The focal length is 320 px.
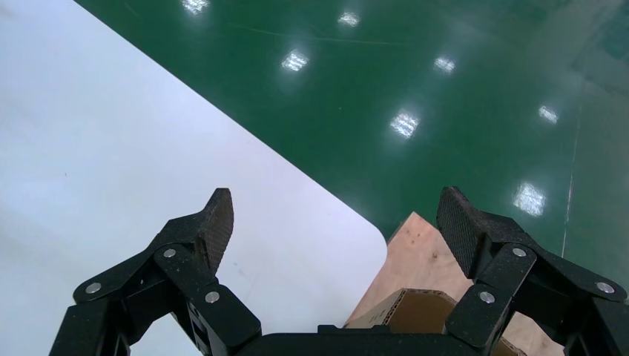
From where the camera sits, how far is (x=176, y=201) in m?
0.446

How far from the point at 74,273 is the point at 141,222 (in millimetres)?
91

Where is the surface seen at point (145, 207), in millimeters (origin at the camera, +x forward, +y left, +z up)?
(435, 231, -35)

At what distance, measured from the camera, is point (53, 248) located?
0.390 metres

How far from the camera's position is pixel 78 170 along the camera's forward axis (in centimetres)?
44.7

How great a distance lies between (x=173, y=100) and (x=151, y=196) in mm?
166

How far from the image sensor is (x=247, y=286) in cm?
41.3

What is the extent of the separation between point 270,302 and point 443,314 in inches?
8.07

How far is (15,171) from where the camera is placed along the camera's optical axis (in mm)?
430

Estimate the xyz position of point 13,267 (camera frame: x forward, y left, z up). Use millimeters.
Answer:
(372, 352, -100)

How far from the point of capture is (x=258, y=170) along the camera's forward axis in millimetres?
496

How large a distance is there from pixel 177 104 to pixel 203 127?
2.20 inches

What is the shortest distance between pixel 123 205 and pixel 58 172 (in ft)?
0.347

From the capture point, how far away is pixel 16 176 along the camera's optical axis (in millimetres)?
428

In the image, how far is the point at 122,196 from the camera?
1.421ft

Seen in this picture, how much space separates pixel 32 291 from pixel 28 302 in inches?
0.50

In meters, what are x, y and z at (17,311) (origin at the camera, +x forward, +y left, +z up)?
(0.351, 0.327, -0.143)
